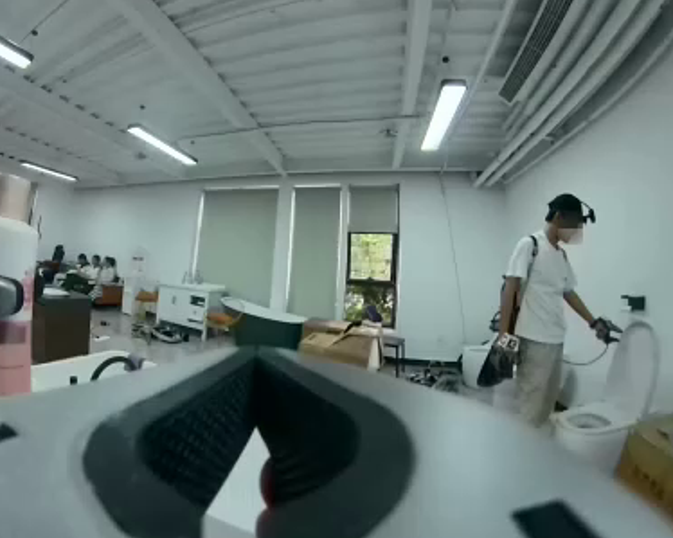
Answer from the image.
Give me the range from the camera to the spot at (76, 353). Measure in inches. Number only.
69.2

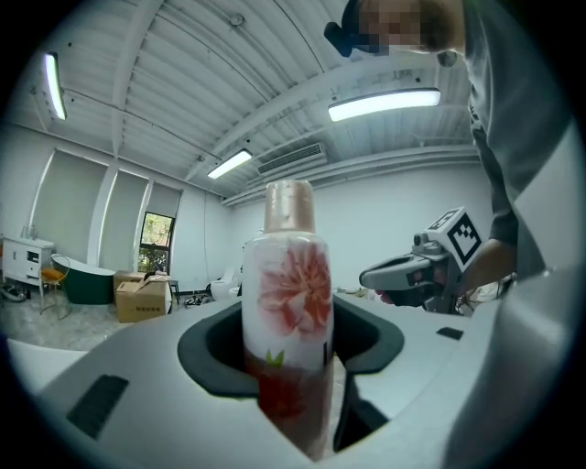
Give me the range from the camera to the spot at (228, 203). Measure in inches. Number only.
146.8

